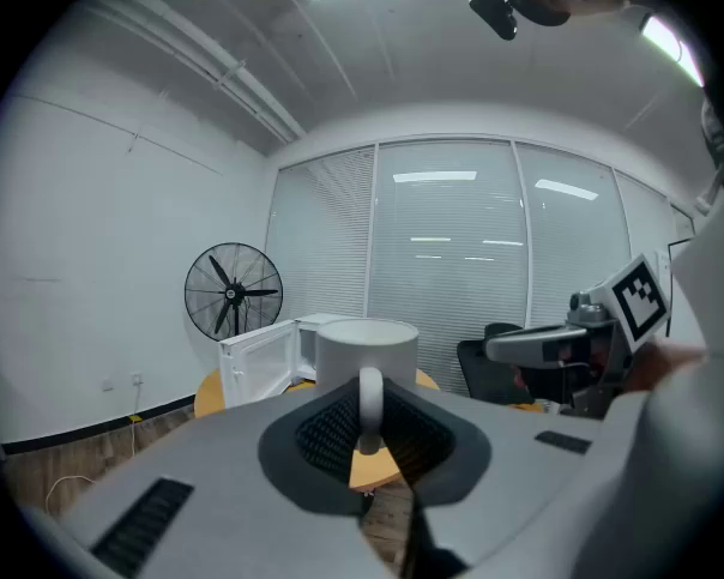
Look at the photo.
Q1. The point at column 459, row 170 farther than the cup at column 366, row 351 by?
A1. 97.2 cm.

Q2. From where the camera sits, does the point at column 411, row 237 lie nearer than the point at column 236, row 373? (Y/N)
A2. N.

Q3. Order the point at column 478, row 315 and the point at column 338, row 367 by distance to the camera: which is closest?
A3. The point at column 338, row 367.

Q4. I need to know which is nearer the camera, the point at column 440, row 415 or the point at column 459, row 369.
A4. The point at column 440, row 415.

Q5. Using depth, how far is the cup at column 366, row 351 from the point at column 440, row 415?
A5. 6.2 cm.

